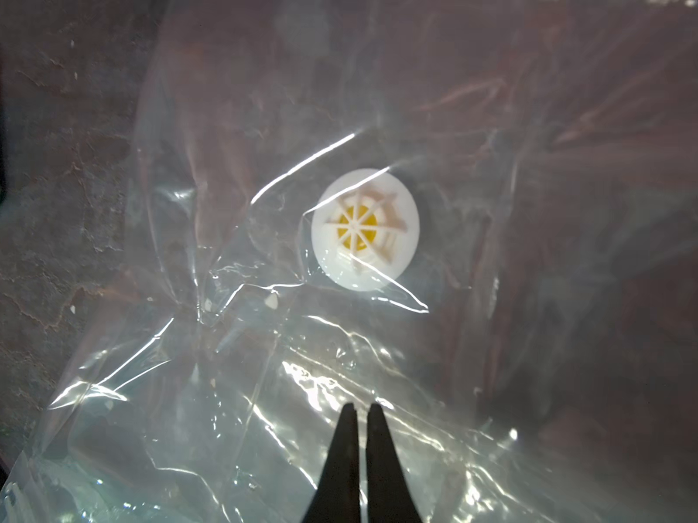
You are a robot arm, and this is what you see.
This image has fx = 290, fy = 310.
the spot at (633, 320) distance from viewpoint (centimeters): 10
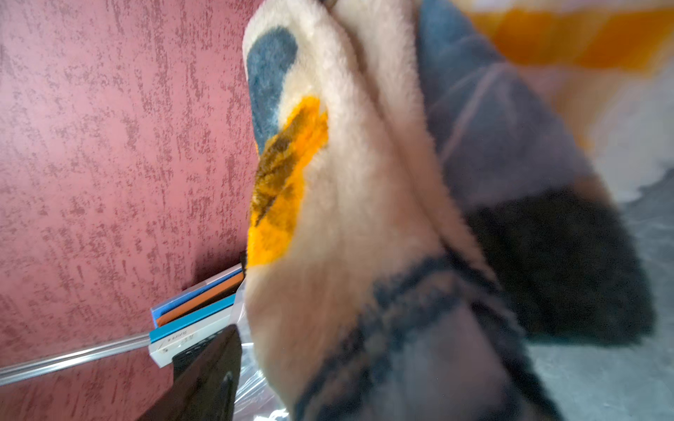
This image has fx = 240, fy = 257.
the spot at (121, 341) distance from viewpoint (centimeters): 82
